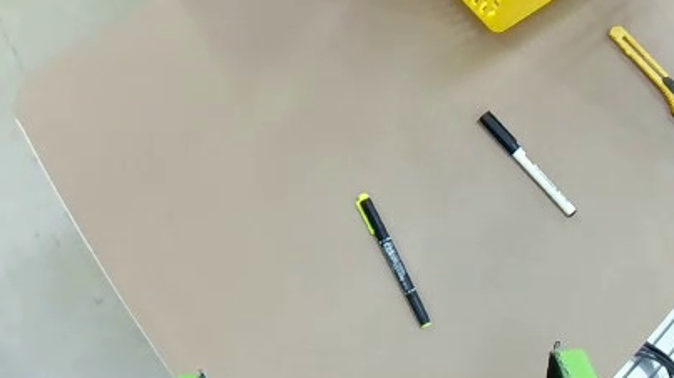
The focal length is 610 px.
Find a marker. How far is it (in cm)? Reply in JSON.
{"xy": [492, 124], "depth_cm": 60.0}
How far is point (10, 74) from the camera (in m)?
1.486
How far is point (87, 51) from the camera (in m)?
0.574
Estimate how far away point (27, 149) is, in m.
1.426
